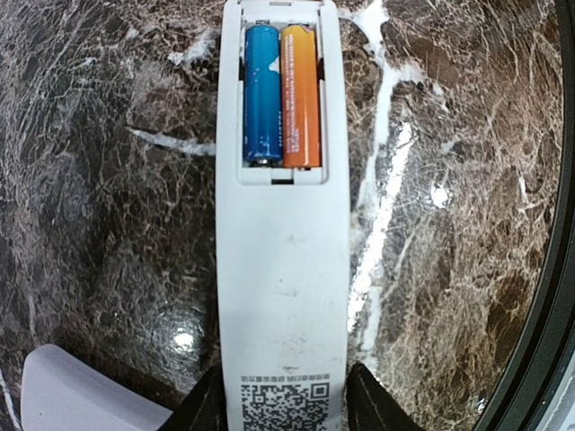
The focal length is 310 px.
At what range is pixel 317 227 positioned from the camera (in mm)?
78

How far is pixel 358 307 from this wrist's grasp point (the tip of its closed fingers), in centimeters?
3.4

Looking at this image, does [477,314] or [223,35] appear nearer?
[223,35]

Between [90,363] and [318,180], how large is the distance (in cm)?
10.9

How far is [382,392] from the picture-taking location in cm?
7.1

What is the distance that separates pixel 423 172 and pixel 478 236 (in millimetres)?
35

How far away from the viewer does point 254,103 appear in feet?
0.255

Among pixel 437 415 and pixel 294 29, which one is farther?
pixel 437 415

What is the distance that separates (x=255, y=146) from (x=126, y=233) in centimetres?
5.6

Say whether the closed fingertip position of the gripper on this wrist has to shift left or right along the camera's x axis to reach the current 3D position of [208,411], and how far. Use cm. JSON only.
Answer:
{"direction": "left", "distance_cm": 2.2}

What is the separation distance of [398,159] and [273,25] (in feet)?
0.198

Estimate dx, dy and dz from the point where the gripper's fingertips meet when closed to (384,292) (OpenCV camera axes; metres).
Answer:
(0.034, -0.028, 0.008)

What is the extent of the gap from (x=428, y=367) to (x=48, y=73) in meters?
0.197

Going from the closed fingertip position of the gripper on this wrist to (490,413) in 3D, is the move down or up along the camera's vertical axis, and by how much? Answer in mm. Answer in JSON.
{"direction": "down", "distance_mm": 41}

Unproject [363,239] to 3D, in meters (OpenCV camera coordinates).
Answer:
(0.028, 0.008, 0.100)

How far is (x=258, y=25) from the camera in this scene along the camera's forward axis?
7.8cm

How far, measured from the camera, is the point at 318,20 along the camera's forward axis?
79 millimetres

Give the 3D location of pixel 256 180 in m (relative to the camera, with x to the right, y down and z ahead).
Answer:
(-0.006, -0.009, 0.078)

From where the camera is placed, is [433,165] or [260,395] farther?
[433,165]

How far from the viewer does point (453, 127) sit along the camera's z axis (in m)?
0.102

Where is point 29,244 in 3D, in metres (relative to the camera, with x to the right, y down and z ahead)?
(-0.100, 0.011, 0.095)

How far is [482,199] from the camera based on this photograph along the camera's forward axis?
10.2 centimetres

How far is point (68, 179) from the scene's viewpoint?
96 millimetres

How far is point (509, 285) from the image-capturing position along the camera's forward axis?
0.337 feet

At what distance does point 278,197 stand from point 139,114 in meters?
0.061
